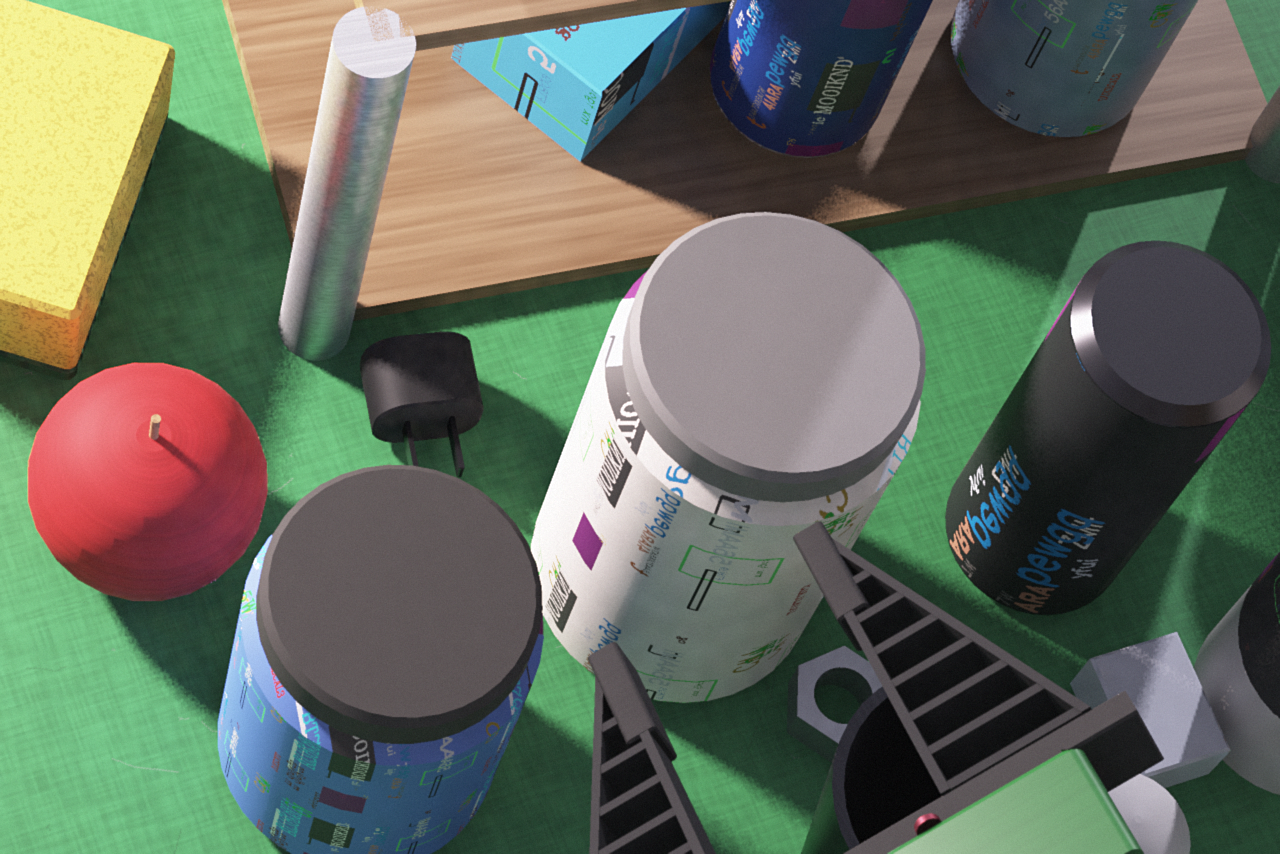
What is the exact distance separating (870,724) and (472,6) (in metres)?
0.20

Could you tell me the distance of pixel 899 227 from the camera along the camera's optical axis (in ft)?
3.44

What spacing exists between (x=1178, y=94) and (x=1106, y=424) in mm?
214

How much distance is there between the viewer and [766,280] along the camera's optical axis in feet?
2.83

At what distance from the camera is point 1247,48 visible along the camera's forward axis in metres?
1.10

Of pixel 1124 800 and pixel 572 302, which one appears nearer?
pixel 1124 800

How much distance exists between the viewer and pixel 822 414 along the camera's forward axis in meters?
0.85

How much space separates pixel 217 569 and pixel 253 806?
0.06 meters

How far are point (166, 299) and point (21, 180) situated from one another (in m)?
0.06

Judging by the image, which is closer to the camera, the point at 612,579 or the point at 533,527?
the point at 612,579

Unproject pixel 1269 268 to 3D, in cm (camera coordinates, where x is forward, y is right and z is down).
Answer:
(106.5, 19.1, -4.8)

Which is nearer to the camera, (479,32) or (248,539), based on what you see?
(479,32)

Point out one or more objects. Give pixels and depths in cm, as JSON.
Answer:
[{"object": "can", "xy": [1107, 425], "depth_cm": 89.5}, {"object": "nut", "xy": [805, 707], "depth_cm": 96.2}]

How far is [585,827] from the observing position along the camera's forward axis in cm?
95.0

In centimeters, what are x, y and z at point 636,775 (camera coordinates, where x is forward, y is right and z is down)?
(67.6, -0.1, 6.7)

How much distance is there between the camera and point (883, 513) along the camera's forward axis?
39.63 inches

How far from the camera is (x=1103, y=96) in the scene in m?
1.04

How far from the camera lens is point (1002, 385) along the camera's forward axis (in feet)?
3.38
